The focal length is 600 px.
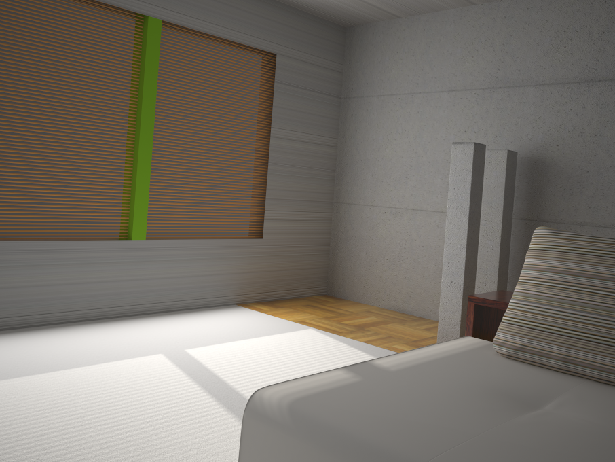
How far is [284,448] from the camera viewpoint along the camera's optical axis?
1.92m

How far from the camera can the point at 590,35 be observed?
5.07m

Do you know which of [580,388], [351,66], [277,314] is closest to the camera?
[580,388]

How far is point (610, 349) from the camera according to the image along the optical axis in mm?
2462

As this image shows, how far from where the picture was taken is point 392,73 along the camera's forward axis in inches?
254

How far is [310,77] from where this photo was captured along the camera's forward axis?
6549 mm

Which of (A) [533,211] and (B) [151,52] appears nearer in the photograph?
(B) [151,52]

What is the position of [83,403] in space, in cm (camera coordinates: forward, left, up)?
(321, 118, -90)

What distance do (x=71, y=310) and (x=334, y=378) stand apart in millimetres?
3248

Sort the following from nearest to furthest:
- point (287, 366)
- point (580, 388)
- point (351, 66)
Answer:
point (580, 388), point (287, 366), point (351, 66)

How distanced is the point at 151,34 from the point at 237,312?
8.69ft

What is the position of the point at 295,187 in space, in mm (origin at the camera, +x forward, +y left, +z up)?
(6556, 130, 474)

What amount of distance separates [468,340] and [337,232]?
157 inches

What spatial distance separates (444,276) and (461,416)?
120 inches

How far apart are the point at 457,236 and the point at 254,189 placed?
7.90ft

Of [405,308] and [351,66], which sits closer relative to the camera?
[405,308]

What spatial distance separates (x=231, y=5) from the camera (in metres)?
5.65

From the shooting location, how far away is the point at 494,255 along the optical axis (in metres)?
5.30

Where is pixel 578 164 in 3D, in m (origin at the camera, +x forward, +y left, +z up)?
(5.15, -2.32, 0.57)

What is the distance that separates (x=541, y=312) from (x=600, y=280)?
28 cm

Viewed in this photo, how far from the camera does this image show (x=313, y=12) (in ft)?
21.0

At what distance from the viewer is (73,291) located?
190 inches

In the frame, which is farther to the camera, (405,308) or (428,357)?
(405,308)
